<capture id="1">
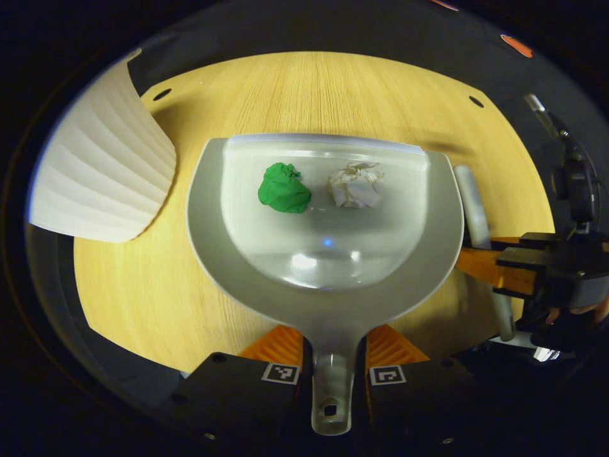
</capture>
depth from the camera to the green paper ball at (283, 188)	16cm
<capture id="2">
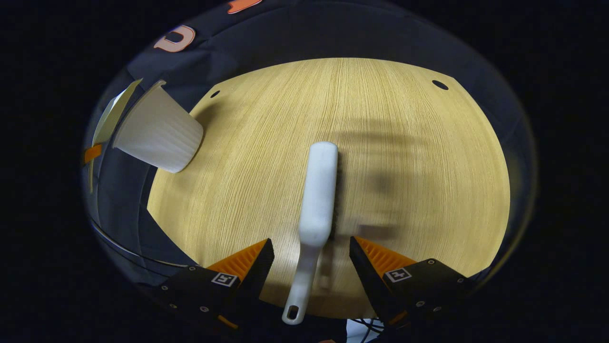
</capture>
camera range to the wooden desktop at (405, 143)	19cm
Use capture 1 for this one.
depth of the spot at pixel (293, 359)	8cm
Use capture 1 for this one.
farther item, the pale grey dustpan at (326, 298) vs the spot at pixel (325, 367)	the pale grey dustpan at (326, 298)
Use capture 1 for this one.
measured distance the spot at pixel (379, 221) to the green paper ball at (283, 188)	9cm
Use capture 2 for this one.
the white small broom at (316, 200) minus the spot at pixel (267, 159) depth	-9cm
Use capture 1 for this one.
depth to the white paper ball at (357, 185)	16cm
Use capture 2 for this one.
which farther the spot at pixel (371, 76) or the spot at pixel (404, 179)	the spot at pixel (371, 76)
